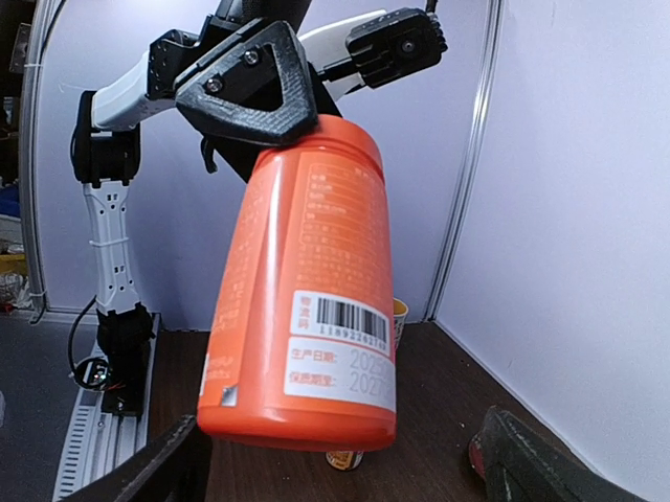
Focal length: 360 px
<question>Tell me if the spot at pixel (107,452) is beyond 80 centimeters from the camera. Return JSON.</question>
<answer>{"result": false}</answer>
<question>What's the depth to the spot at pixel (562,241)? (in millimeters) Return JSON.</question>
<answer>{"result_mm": 625}</answer>
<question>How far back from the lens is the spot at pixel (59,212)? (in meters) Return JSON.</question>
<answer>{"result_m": 0.566}</answer>
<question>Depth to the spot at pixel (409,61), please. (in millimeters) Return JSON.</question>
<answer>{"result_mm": 183}</answer>
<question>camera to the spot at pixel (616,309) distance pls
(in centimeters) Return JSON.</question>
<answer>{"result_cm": 50.1}</answer>
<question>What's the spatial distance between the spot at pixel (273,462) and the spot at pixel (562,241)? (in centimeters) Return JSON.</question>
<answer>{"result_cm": 66.1}</answer>
